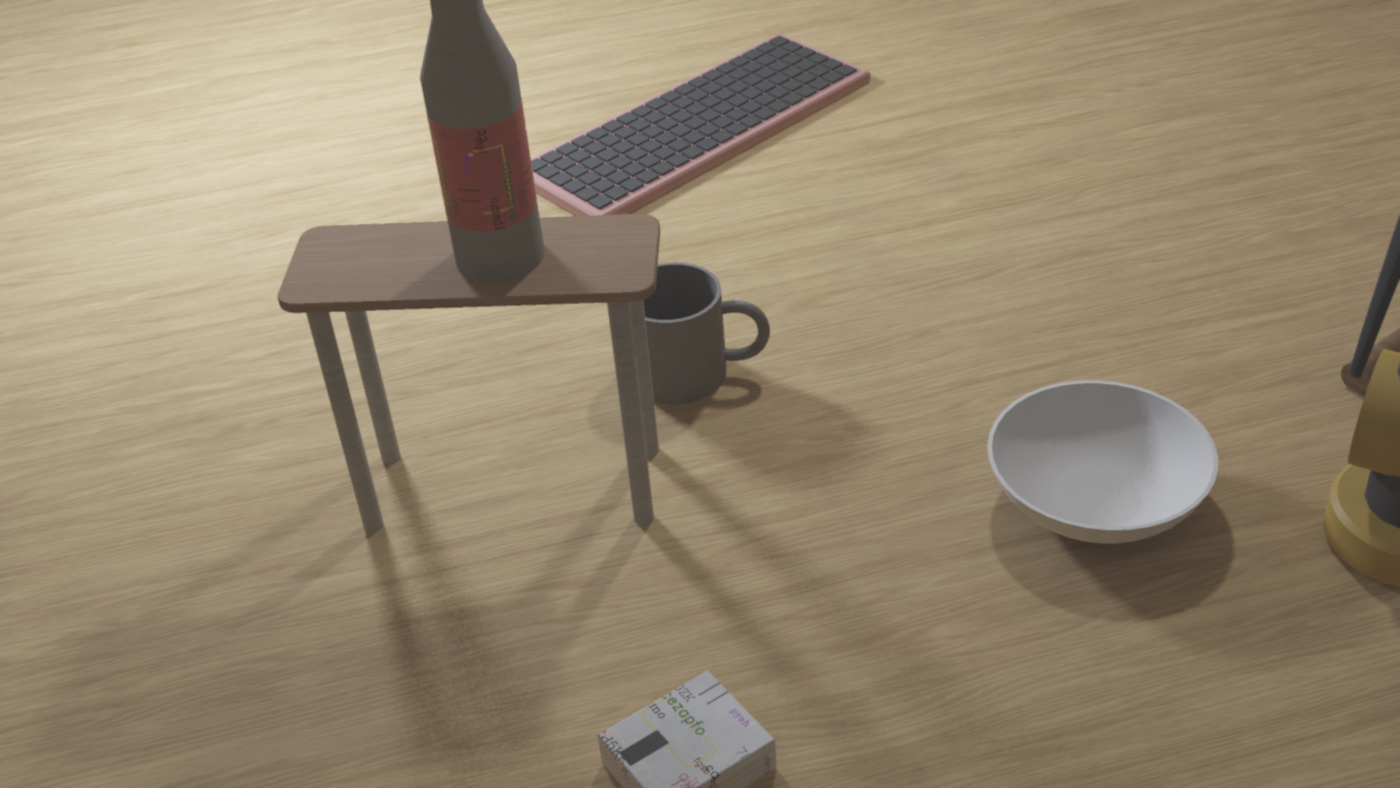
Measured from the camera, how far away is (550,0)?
1865 millimetres

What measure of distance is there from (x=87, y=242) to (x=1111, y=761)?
1043 mm

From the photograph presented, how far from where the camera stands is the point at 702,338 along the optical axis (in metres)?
1.27

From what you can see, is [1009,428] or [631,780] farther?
[1009,428]

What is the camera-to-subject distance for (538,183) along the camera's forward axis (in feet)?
5.06

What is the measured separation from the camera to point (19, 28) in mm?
1898

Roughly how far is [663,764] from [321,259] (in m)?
0.41

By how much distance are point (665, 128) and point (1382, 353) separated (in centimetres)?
74.5

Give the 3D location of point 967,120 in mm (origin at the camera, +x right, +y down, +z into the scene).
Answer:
(260, -265, 1604)

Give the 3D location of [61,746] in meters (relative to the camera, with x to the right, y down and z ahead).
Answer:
(-0.415, 0.229, 1.073)

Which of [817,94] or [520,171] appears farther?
[817,94]

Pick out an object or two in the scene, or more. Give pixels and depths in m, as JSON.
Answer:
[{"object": "keyboard", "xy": [692, 127], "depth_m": 1.596}, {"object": "box", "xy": [689, 741], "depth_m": 1.007}]

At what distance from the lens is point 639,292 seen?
1063mm

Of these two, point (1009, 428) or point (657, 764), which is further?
point (1009, 428)

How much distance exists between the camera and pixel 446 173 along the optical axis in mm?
1038

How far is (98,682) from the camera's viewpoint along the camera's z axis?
1114 mm

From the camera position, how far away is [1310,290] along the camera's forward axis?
4.464 ft

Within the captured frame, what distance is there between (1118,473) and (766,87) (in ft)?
2.04
